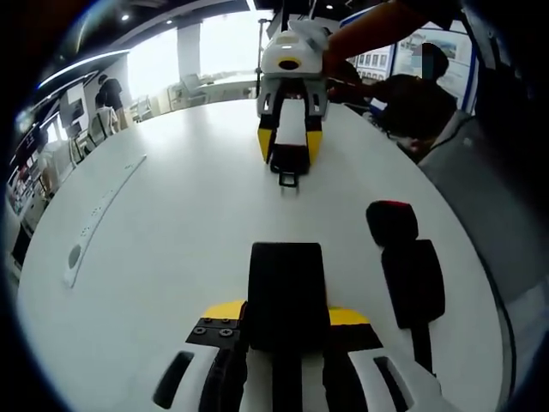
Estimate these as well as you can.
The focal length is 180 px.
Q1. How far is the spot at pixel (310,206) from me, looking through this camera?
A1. about 205 millimeters

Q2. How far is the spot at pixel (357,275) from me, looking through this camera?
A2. about 150 millimeters

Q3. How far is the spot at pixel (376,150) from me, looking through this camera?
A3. about 325 millimeters

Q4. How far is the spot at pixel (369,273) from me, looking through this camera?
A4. about 151 millimeters

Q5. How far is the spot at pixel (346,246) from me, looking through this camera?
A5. about 170 millimeters

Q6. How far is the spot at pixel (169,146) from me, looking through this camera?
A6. about 319 millimeters

